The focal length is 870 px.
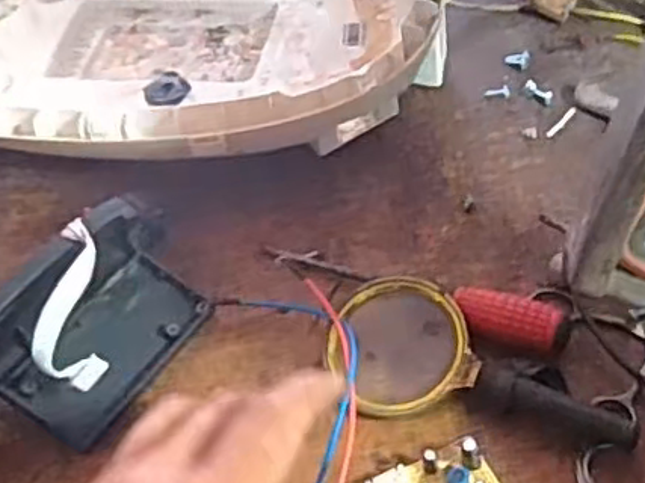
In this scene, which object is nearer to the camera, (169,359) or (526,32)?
(169,359)

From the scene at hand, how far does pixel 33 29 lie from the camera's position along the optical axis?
0.62 m

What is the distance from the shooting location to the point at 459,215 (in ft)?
1.57

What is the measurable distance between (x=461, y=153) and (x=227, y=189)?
0.14 metres

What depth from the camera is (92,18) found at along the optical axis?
0.63 metres

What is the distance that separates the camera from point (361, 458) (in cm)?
38.6

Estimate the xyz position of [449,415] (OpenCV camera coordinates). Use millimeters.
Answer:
(60, 81, 393)

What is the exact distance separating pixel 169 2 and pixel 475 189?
268 millimetres

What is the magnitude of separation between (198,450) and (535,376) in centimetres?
17.3

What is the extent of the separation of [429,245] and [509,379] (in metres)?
0.11

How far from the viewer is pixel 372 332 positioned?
1.422 ft

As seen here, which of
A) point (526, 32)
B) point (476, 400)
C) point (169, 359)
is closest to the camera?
point (476, 400)

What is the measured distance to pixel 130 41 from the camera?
61.5cm

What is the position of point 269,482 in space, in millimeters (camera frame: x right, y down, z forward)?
(-16, 76, 275)

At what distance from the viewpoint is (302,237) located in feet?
1.57

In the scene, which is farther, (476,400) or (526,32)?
(526,32)

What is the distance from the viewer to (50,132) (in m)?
0.49

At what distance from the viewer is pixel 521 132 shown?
1.689ft

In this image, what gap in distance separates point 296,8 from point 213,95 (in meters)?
0.10

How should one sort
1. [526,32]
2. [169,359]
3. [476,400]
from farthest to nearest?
[526,32], [169,359], [476,400]

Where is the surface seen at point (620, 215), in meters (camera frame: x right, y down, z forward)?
(0.092, -0.008, 0.256)

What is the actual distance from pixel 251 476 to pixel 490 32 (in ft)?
1.32
